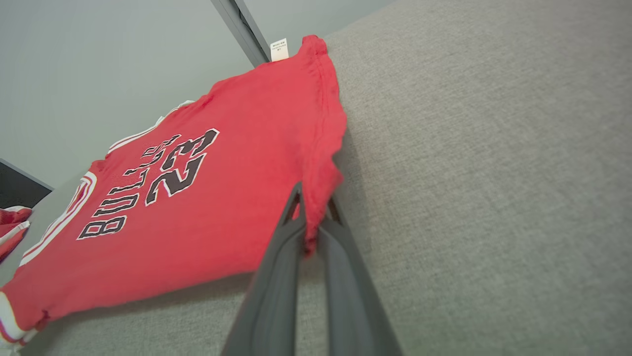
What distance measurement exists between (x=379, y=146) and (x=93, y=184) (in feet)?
1.262

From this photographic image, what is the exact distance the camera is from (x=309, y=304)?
121mm

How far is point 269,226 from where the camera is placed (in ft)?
0.463

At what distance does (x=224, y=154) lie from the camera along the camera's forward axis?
0.216 metres

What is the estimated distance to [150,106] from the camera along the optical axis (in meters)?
0.706

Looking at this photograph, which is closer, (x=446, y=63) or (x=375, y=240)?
(x=375, y=240)

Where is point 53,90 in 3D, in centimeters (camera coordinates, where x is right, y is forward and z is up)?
(-73.5, 64.1, 23.8)

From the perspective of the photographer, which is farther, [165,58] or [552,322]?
[165,58]

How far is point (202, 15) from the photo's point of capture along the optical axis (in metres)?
0.557

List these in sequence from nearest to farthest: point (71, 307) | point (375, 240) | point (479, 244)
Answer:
point (479, 244), point (375, 240), point (71, 307)

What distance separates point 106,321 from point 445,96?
29.5 centimetres

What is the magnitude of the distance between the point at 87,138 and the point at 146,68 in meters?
0.363

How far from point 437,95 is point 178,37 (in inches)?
25.91

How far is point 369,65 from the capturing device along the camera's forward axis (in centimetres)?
22.9

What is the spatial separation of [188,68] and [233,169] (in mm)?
596

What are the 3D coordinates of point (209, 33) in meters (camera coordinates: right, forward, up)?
(-0.258, 0.586, 0.350)

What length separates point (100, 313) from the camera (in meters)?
0.177

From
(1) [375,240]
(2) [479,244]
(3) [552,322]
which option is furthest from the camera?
(1) [375,240]

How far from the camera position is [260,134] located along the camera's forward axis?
209 mm

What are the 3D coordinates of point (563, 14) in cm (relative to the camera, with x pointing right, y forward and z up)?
(18.9, 16.8, 12.1)

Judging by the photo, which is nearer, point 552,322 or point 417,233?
point 552,322

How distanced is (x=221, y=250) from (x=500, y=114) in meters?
0.184

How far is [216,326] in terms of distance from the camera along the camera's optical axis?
0.134 meters
